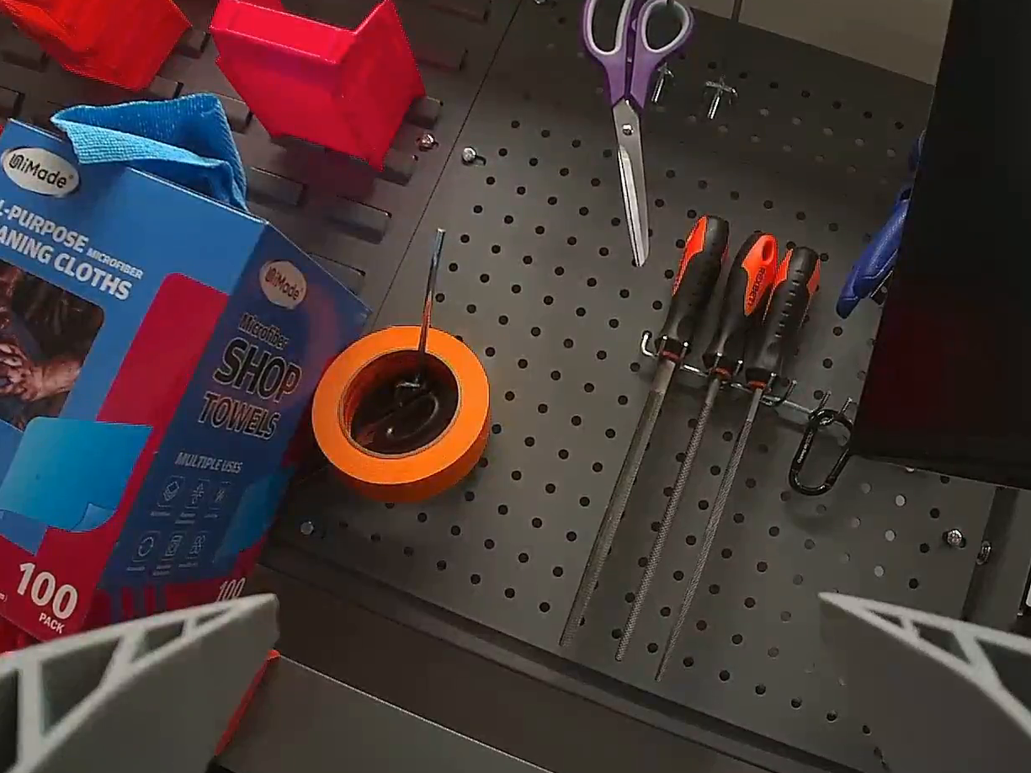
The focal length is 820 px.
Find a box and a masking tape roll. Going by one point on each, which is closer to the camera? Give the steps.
Box: at (81, 443), depth ≈ 39.2 cm
Masking tape roll: at (433, 466), depth ≈ 51.6 cm
Comparison: 39.2 < 51.6
Closer: box
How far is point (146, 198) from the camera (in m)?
0.41
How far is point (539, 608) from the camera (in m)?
0.55
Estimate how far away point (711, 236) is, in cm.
57.0
